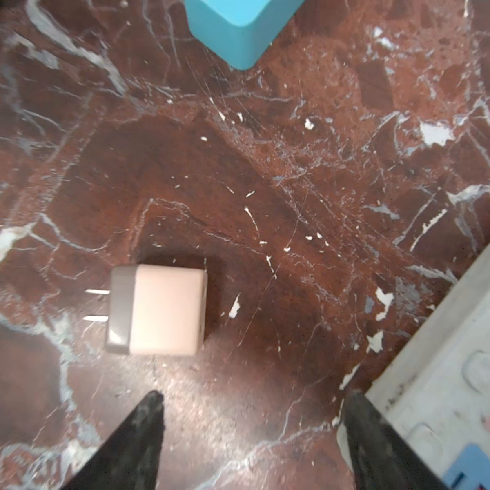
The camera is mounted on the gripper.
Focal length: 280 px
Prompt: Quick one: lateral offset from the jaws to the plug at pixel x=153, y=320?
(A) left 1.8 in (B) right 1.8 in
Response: A

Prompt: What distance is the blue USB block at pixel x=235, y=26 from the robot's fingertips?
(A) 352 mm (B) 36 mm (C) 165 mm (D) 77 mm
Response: C

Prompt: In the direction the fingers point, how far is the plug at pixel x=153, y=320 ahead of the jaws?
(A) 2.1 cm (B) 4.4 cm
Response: B

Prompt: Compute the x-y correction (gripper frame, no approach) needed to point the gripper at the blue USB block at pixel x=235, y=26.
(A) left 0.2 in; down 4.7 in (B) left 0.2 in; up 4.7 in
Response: B

